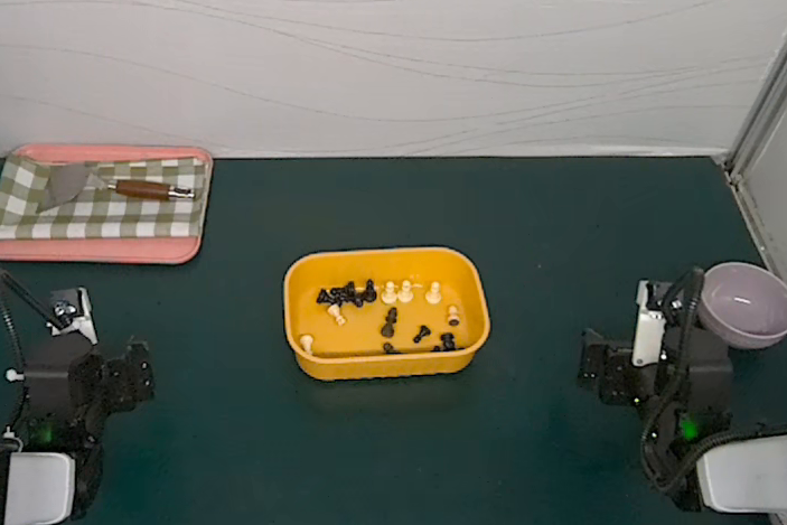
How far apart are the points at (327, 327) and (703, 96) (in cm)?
65.1
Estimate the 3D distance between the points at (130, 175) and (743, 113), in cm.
91.7
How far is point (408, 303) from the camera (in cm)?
107.0
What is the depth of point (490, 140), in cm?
124.9
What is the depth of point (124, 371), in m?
0.871
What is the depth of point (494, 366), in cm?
100.9
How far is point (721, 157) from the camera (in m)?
1.293
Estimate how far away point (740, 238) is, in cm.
116.9
